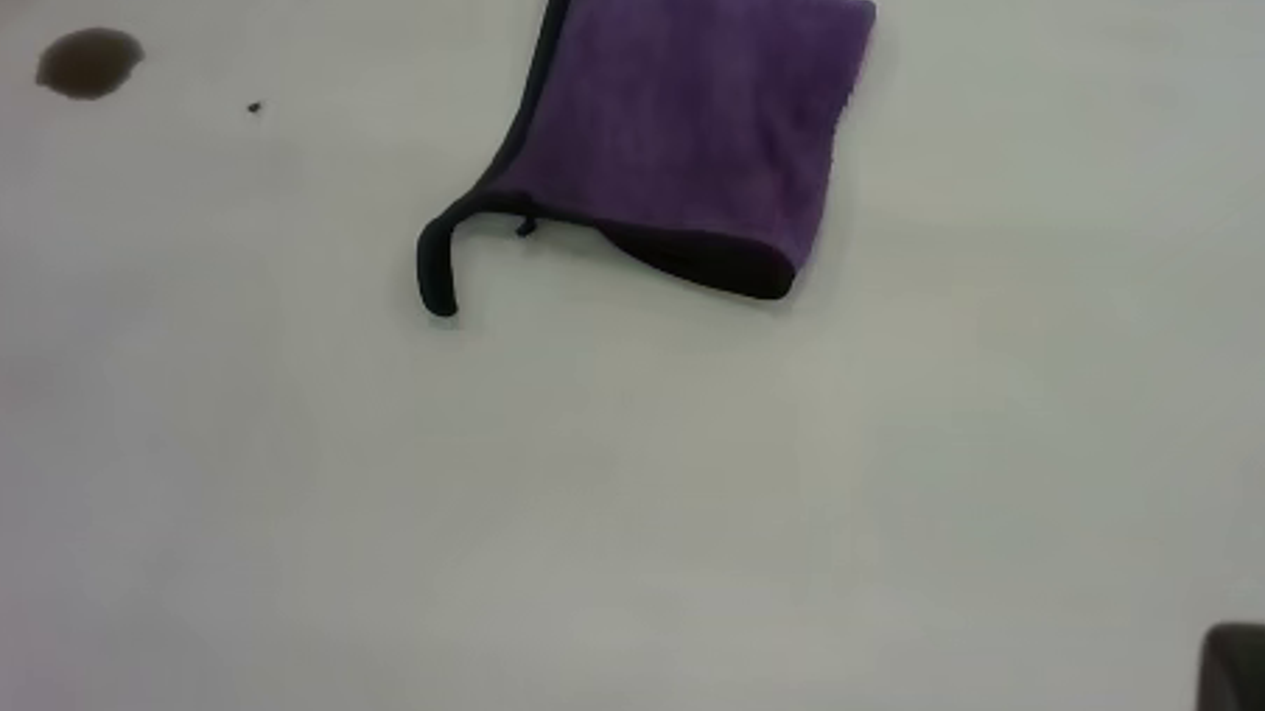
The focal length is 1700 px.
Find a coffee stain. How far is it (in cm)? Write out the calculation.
Position in the image: (93, 62)
Edge pixels: (37, 64), (138, 64)
Size in the image = 138 - 37 = 101 px
Physical size ~ 3.3 cm
Depth = focal length * physical size / size in the image = 1700 * 3.3 / 101 = 55.5 cm
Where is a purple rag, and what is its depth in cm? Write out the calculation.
Position in the image: (689, 121)
Edge pixels: (515, 118), (823, 201)
Size in the image = sqrt((823 - 515)**2 + (201 - 118)**2) = 319 px
Physical size ~ 10.7 cm
Depth = focal length * physical size / size in the image = 1700 * 10.7 / 319 = 57.0 cm
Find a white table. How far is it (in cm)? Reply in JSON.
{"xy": [1137, 429], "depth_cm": 52.3}
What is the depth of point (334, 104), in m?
0.574
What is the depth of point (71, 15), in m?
0.590
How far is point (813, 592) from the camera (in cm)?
49.3
